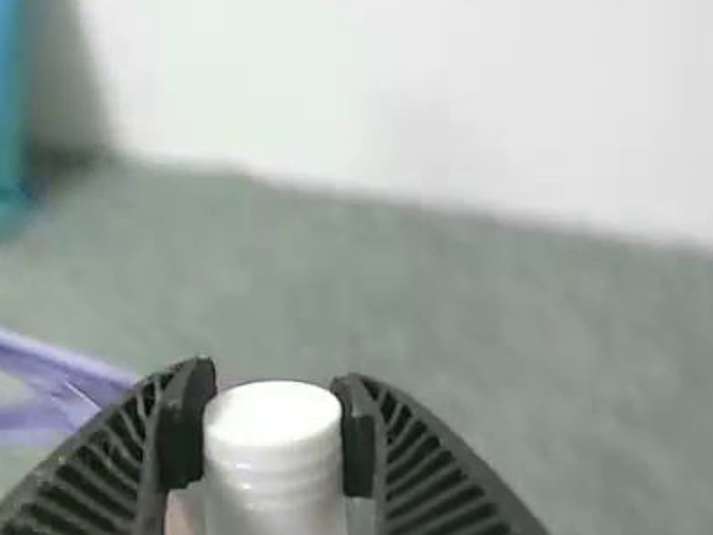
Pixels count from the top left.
**Question:** How far is it from the surface at 73,511 over to the white-capped glue stick @ 272,491? Give it in centimeters.
**Answer:** About 3.1 cm.

**Question:** Find the depth of the surface at 578,57. Give it in centimeters.
**Answer:** About 47.7 cm.

**Question:** Give the depth of the white-capped glue stick @ 272,491 relative to the camera. Give it in centimeters.
**Answer:** About 11.4 cm.

**Question:** 20 cm: is the surface at 589,23 farther than that from the camera?
**Answer:** Yes.

**Question:** camera to the surface at 232,169 longer than camera to the surface at 608,269?
**Answer:** Yes.

